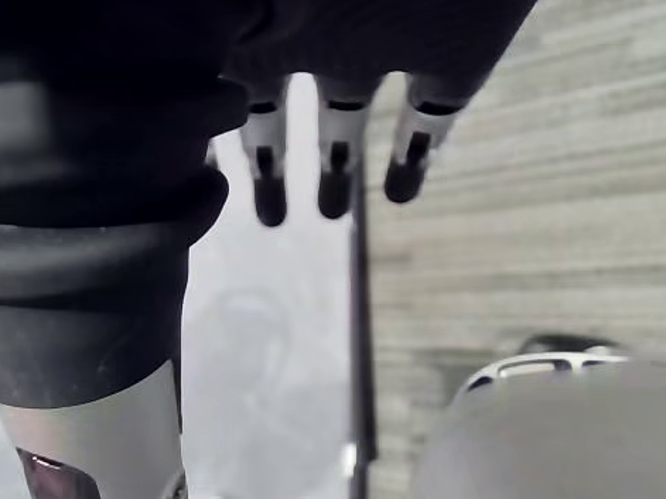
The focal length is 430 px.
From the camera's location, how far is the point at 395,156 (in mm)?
159

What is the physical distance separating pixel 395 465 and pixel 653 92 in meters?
0.571

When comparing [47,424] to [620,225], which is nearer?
[47,424]

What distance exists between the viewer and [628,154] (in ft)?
1.670

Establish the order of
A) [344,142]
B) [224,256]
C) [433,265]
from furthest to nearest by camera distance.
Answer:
[433,265] → [224,256] → [344,142]

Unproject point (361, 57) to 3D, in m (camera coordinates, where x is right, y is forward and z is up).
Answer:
(0.005, 0.083, 0.037)

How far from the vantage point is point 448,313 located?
0.584m

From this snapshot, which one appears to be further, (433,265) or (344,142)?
(433,265)

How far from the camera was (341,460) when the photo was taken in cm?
55.8

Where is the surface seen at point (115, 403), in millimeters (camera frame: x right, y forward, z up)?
(-34, 65, -24)

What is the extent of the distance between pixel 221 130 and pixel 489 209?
0.564 metres

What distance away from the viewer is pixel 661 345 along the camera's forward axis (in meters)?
0.470

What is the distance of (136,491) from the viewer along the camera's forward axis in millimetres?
75

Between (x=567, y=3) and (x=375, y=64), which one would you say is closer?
(x=375, y=64)

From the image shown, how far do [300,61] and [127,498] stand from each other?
8.6cm

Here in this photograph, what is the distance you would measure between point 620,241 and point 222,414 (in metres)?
0.477

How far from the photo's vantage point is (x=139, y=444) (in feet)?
0.233

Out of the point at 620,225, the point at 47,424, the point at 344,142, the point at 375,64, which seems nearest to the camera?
the point at 47,424

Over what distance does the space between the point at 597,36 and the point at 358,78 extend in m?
0.597

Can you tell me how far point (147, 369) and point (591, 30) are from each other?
0.662 m

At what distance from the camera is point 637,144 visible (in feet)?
1.661

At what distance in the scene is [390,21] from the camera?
0.242 feet

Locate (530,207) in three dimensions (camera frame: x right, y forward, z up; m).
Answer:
(0.253, 0.553, 0.054)
